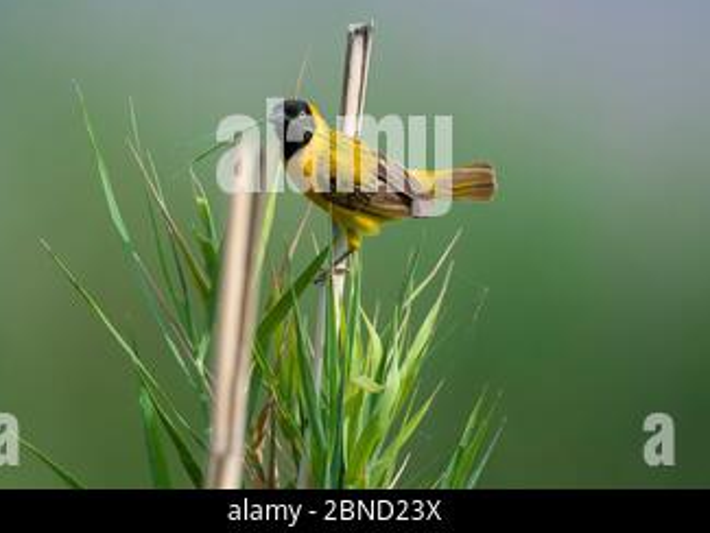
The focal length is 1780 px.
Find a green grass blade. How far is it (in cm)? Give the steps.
Pixel: (154, 440)
Edge pixels: (140, 381), (162, 488)
Span in the image = sqrt((162 - 140)^2 + (488 - 381)^2) = 109 px
Physical span ≈ 4.9 cm
Distance = focal length * physical span / span in the image = 1780 * 4.9 / 109 = 80.0 cm
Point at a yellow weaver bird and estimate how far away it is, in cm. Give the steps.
Pixel: (365, 175)
Edge pixels: (285, 149), (488, 199)
Span in the image = sqrt((488 - 285)^2 + (199 - 149)^2) = 209 px
Physical span ≈ 12.2 cm
Distance = focal length * physical span / span in the image = 1780 * 12.2 / 209 = 103.9 cm
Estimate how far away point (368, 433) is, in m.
0.814
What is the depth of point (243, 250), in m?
0.658
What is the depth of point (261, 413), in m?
0.833
